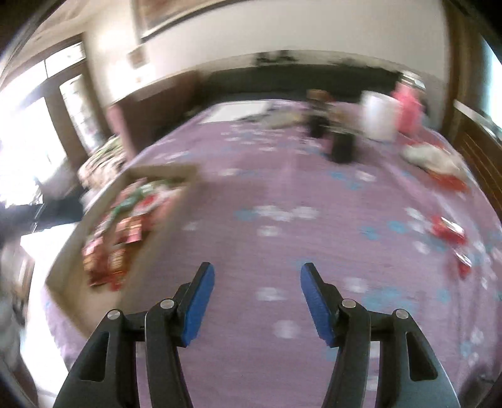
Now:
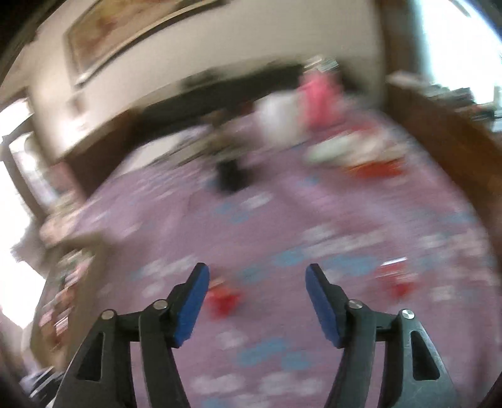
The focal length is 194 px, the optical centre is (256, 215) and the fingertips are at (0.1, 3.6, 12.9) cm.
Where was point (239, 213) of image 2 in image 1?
[354, 182]
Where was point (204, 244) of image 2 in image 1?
[323, 201]
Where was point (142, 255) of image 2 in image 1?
[250, 197]
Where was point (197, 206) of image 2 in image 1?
[309, 167]
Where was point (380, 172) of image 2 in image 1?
[455, 185]
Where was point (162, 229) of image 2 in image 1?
[270, 178]
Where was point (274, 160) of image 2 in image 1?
[378, 148]
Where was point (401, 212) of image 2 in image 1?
[466, 219]
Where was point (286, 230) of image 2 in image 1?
[395, 205]
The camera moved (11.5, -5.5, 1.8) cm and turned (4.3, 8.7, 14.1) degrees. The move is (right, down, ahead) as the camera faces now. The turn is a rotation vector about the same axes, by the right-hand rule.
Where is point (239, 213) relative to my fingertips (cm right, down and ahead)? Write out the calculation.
Match in image 1: (354, 182)
Lens distortion: too large to triangulate
Estimated depth ~ 26.6 cm
Right of the camera = (x - centre x) * depth / focal length = (239 - 256) * 26.6 / 194 = -2.3 cm
Down from the camera = (y - centre y) * depth / focal length = (213 - 215) * 26.6 / 194 = -0.3 cm
From the fingertips = (right, down, depth) - fingertips = (-2.3, -0.3, 26.6) - (0.1, 3.6, 12.9) = (-2.4, -3.9, 13.7) cm
Between the fingers? no
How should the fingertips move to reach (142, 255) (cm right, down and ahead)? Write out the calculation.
Match in image 1: (250, 197)
Lens distortion: too large to triangulate
Estimated depth ~ 24.8 cm
Right of the camera ~ -16.9 cm
Down from the camera ~ 5.8 cm
From the fingertips = (right, down, depth) - fingertips = (-16.9, 5.8, 24.8) - (0.1, 3.6, 12.9) = (-17.0, 2.2, 11.9) cm
Between the fingers? no
